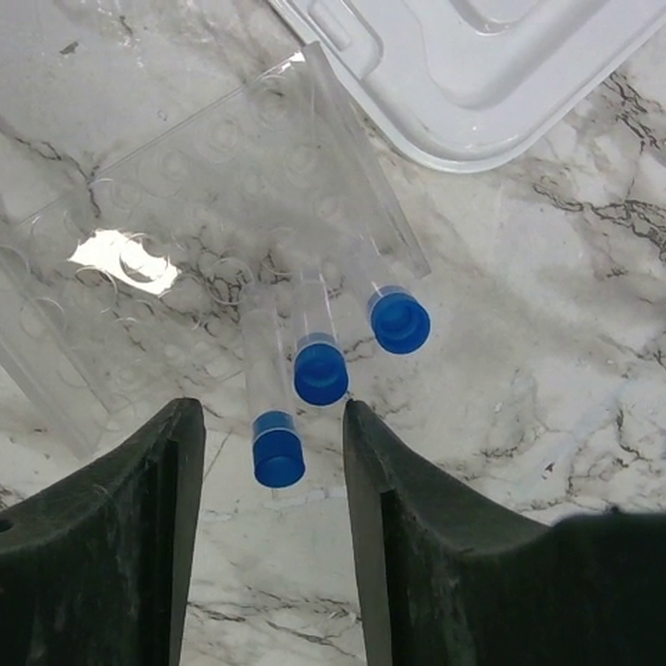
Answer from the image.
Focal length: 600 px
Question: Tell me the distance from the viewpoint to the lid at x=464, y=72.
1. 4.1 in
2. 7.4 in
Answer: 2. 7.4 in

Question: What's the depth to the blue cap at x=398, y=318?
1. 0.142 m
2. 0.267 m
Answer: 1. 0.142 m

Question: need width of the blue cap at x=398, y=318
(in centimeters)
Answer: 1.4 cm.

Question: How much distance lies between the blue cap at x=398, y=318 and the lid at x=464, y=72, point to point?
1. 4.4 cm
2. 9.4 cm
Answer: 2. 9.4 cm

